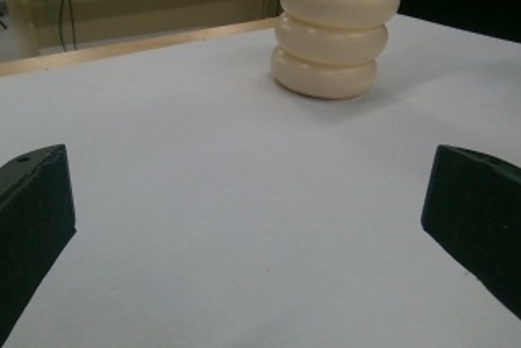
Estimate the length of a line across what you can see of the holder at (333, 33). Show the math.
Physical span ≈ 9.8 cm
Opposite edges: (276, 26), (386, 42)
Span in pixels = √((386 − 276)² + (42 − 26)²) = 111 px
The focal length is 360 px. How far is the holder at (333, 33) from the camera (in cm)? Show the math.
Depth = focal length × physical span / span in pixels = 360 × 9.8 / 111 = 31.8 cm
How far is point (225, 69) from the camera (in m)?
0.390
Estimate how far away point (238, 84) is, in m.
0.358
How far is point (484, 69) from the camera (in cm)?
42.1
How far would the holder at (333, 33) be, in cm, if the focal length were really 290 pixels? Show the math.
Depth = focal length × physical span / span in pixels = 290 × 9.8 / 111 = 25.6 cm
